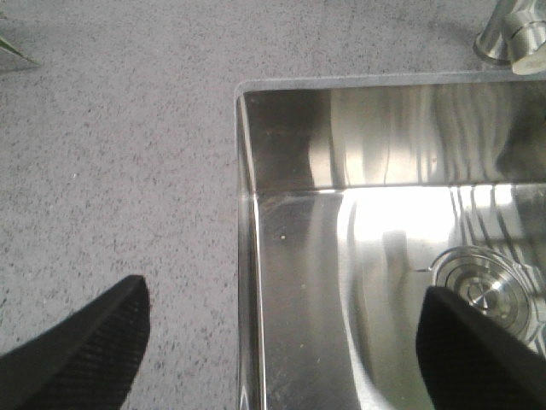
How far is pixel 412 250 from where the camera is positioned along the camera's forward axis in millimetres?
549

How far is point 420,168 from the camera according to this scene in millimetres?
577

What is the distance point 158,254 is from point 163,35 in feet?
0.922

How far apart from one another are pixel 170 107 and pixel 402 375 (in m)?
0.379

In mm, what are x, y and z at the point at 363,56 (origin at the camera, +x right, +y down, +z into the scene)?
(111, -143, 464)

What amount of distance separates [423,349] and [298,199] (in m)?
0.480

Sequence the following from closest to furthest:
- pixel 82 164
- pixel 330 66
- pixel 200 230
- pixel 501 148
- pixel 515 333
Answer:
pixel 200 230
pixel 82 164
pixel 330 66
pixel 515 333
pixel 501 148

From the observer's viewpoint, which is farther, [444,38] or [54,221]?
[444,38]

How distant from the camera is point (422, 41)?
0.479 m

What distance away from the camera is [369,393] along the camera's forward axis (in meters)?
0.452

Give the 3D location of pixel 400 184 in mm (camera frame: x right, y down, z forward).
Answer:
(195, -3, 598)

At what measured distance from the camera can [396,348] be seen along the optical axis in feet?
1.569

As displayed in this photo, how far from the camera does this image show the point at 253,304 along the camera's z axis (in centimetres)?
50.2

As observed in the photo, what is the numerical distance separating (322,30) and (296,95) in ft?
0.312

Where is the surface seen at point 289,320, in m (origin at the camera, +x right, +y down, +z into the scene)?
(0.031, 0.156, 0.493)

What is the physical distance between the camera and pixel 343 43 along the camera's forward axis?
1.571 feet

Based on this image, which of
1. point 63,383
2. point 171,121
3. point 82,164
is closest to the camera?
point 63,383

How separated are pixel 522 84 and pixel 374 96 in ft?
0.525

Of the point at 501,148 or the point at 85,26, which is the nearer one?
the point at 85,26

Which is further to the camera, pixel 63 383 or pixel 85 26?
pixel 85 26

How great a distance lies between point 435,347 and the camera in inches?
4.06

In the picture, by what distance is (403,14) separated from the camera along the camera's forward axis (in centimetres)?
51.0

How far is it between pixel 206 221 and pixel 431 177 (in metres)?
0.378
